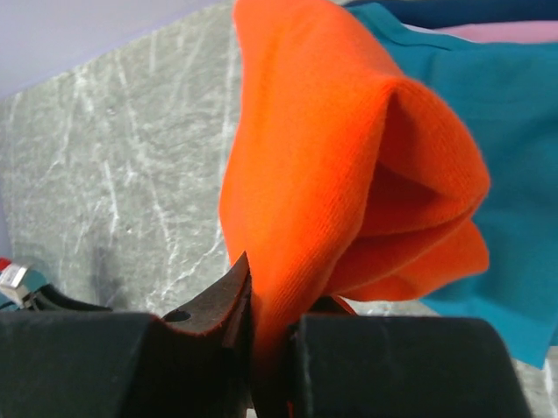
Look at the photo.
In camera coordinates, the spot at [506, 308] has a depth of 0.208 m.
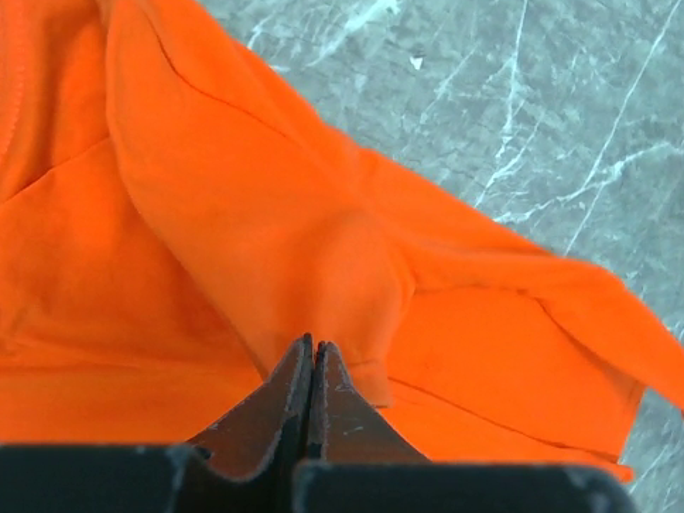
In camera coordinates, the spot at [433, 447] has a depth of 0.401 m.
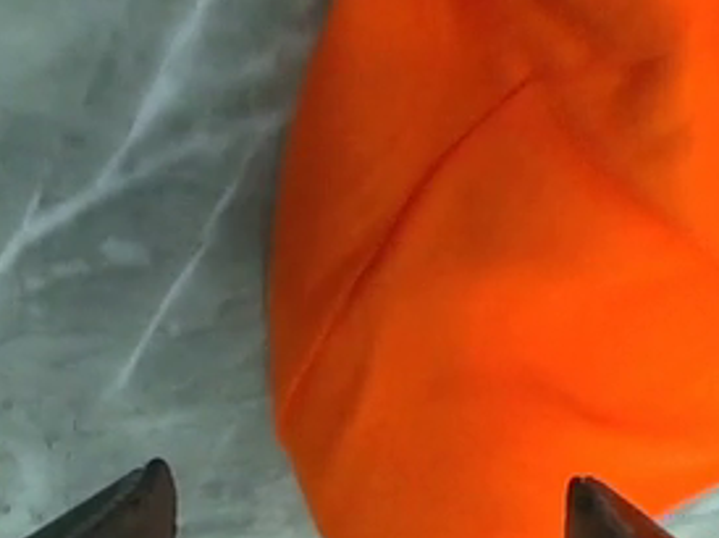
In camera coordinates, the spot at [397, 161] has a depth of 0.183 m.
